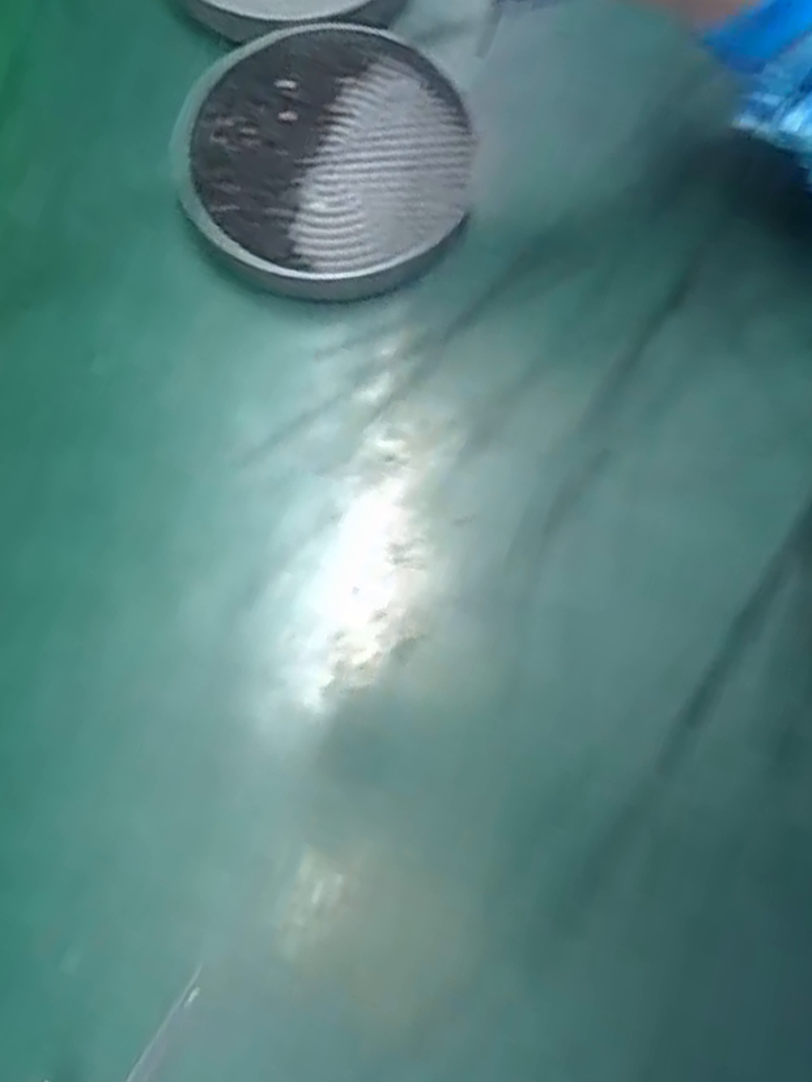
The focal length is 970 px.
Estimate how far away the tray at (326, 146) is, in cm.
38.2
